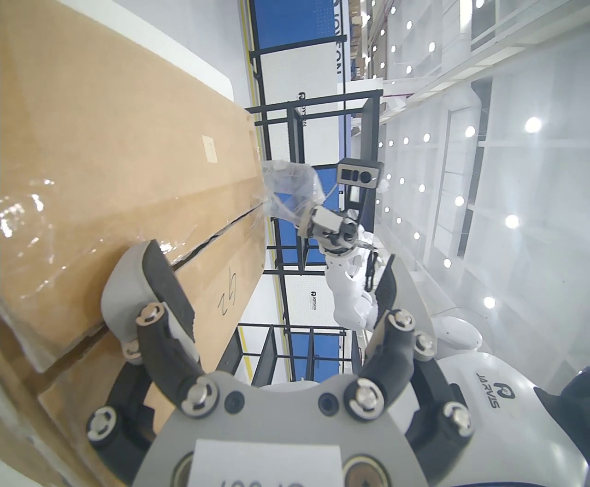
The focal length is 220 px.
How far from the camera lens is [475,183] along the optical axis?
3.808m

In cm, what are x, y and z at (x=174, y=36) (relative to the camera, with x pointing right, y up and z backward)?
(-67.3, 132.8, -128.9)

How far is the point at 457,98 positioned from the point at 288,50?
3.317 m

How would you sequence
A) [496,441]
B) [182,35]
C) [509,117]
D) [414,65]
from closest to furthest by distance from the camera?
[496,441]
[182,35]
[509,117]
[414,65]

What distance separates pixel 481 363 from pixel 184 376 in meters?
0.594

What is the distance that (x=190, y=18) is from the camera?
143.1 cm

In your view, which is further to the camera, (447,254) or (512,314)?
(447,254)

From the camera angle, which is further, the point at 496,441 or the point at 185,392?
the point at 496,441

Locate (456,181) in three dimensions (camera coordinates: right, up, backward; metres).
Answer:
(3.332, 1.253, -4.059)

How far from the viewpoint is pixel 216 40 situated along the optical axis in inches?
70.98

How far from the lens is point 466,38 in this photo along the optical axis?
2965 mm

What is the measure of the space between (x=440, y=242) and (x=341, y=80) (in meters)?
3.798

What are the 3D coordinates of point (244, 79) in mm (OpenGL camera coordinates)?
(-425, 1892, -2412)

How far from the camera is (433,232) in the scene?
4.656 meters

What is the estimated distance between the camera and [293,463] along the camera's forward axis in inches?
1.76

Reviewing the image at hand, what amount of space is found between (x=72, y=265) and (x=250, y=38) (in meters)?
3.555

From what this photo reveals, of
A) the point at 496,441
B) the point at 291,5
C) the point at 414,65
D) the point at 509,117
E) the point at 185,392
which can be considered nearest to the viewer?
the point at 185,392

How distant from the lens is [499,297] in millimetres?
3625

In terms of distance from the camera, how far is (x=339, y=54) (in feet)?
8.018

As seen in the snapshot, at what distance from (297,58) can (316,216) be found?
3120 mm

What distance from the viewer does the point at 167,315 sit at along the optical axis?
76mm

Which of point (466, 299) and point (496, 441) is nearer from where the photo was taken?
point (496, 441)

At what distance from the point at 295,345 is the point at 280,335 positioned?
10.75 inches
